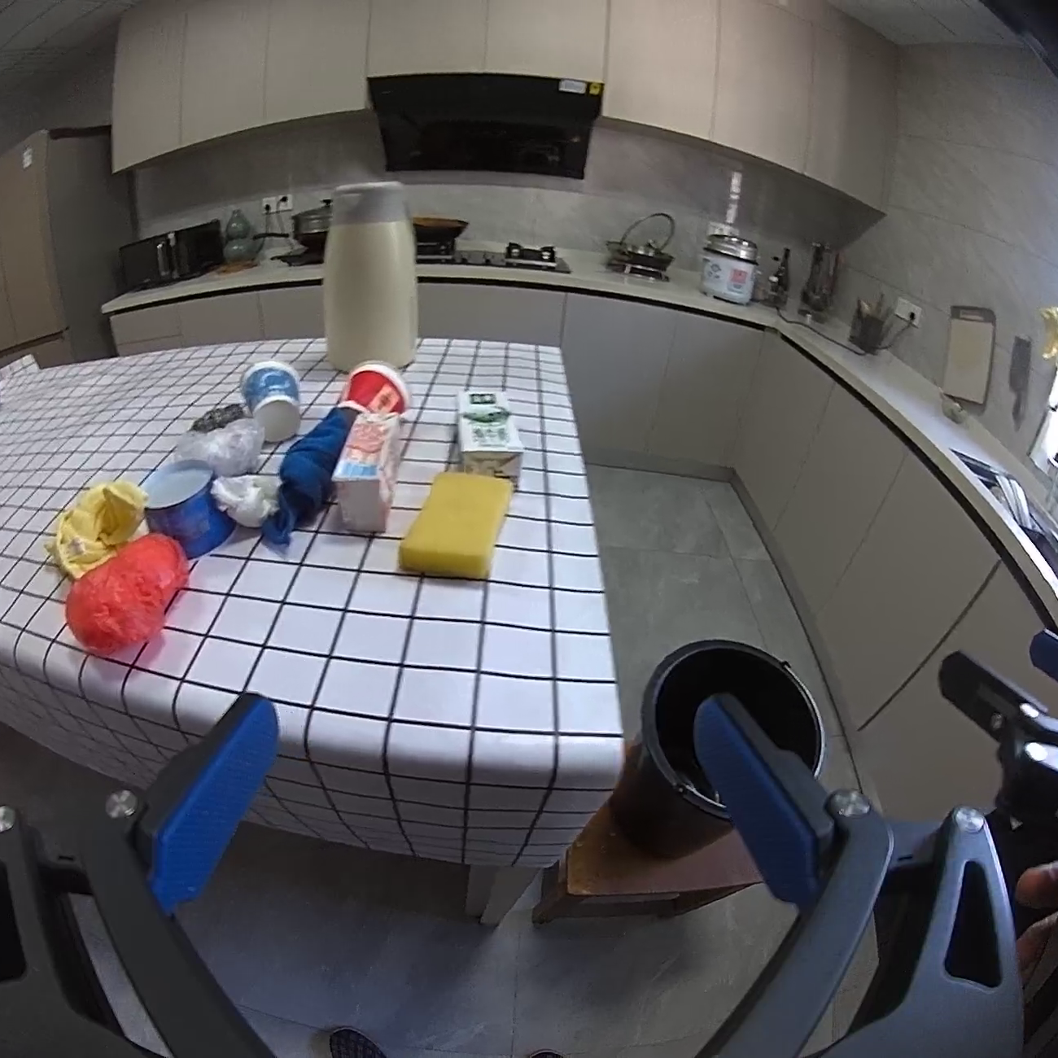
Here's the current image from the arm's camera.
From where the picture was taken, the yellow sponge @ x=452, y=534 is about 0.350 m away.
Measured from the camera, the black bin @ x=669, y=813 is 0.469 m away.
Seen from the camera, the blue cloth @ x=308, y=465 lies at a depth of 0.375 m.
